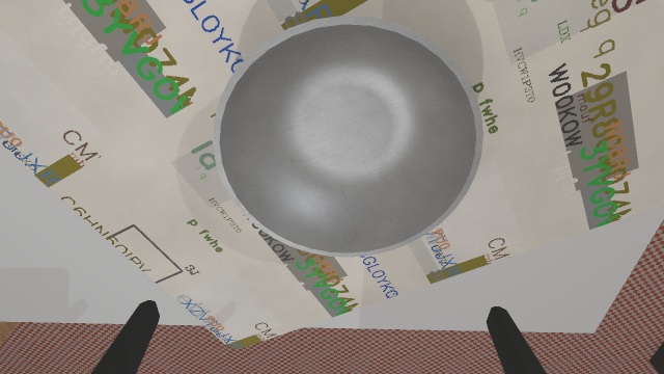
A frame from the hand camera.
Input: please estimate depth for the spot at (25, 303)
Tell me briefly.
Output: Roughly 28.5 centimetres.
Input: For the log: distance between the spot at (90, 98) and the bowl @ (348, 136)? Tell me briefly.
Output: It's about 13.3 centimetres.
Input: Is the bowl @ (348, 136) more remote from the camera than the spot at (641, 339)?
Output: nope
